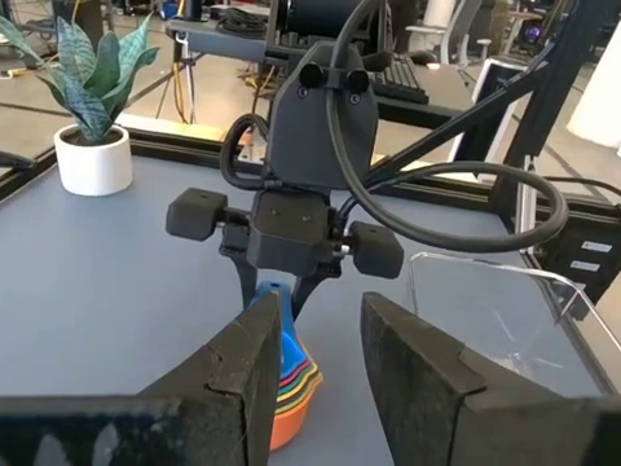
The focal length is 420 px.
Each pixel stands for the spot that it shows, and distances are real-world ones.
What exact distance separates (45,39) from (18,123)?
169.7 centimetres

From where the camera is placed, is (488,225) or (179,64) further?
(179,64)

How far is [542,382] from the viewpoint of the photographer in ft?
1.35

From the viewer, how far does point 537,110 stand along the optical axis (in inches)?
24.80

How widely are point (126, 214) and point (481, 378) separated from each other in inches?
21.74

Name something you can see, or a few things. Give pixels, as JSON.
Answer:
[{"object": "cups", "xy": [287, 381]}]

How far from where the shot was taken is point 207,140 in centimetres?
74.4

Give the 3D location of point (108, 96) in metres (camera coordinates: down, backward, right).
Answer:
(-0.177, -0.526, -0.263)

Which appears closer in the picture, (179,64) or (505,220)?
(505,220)

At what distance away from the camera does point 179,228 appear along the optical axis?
31.0 centimetres

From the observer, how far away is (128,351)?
36.5cm

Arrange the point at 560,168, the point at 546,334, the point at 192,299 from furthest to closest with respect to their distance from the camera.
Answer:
the point at 560,168
the point at 546,334
the point at 192,299

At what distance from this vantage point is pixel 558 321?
19.41 inches

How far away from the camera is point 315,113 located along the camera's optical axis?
0.22m

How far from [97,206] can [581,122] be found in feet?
13.94

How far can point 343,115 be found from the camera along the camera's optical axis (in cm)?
22.3

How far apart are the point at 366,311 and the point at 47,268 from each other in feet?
1.48

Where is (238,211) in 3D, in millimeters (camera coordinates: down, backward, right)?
(-16, -320, -56)
